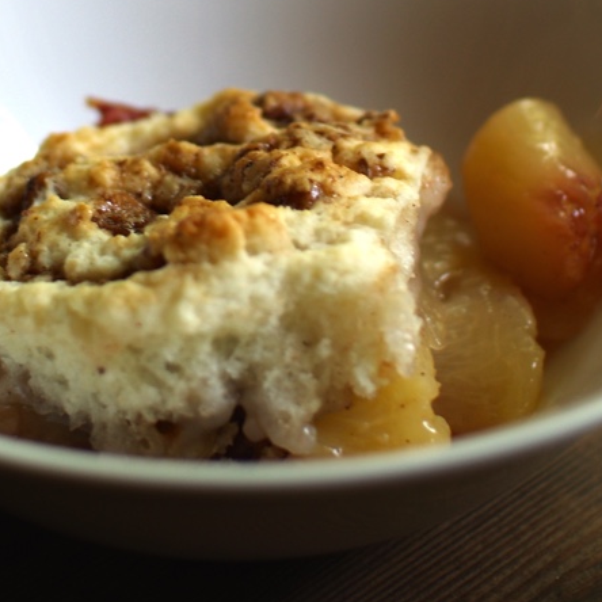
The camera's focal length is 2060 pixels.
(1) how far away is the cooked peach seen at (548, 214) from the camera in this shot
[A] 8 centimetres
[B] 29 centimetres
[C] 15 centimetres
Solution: [B] 29 centimetres
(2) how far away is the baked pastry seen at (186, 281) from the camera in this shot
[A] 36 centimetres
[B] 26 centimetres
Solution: [B] 26 centimetres
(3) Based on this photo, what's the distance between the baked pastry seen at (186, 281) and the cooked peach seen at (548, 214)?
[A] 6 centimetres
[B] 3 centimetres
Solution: [A] 6 centimetres
